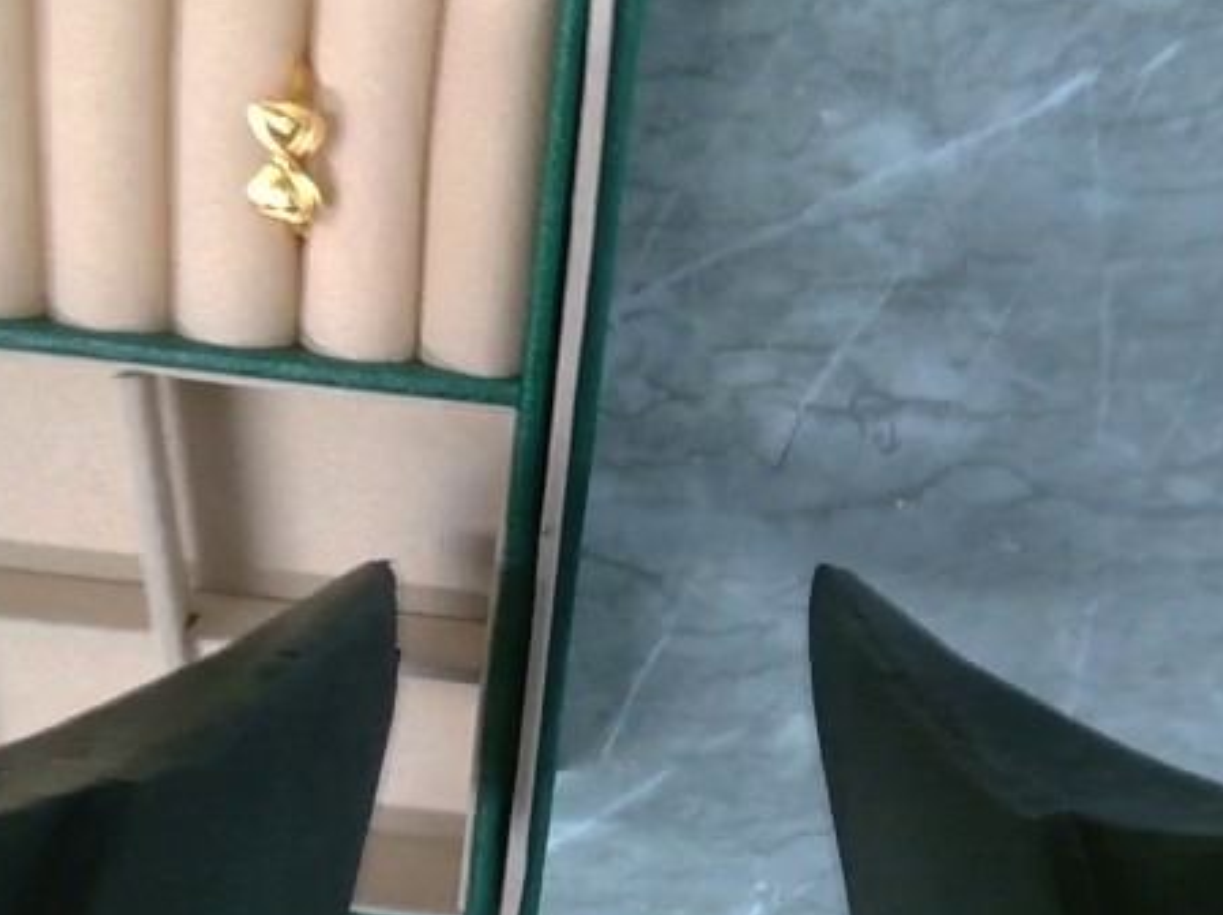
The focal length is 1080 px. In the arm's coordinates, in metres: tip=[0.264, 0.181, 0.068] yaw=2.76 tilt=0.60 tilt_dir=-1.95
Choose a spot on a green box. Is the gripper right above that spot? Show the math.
Green box: at (557, 398)
Where the gripper would land: (615, 472)
Error right in the picture: about -0.006 m
Error up in the picture: about 0.029 m
Picture right, in the arm's axes = (cos(yaw), sin(yaw)) = (cos(2.76), sin(2.76)) = (-0.928, 0.372)
Picture up, in the arm's axes = (-sin(yaw), cos(yaw)) = (-0.372, -0.928)
Move = error right * picture right + error up * picture up = -0.006 * (-0.928, 0.372) + 0.029 * (-0.372, -0.928) = (-0.005, -0.029) m
New position = tip + move = (0.264, 0.181) + (-0.005, -0.029) = (0.259, 0.152) m
Length of the move = sqrt((-0.005)^2 + (-0.029)^2) = 0.029 m
Lined up (within 0.02 m)? 0.029 >= 0.02, so no
